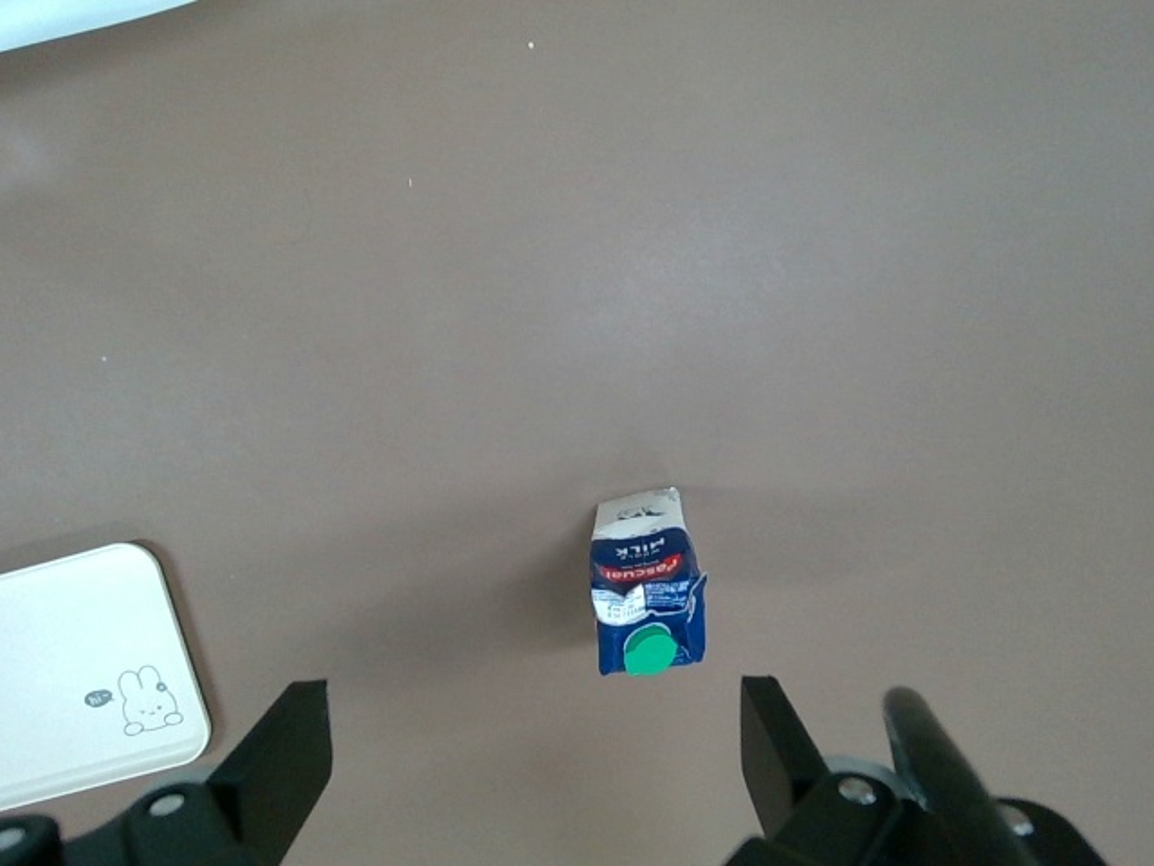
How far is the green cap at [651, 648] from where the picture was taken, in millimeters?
437 millimeters

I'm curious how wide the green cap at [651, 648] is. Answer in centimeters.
3.4 centimeters

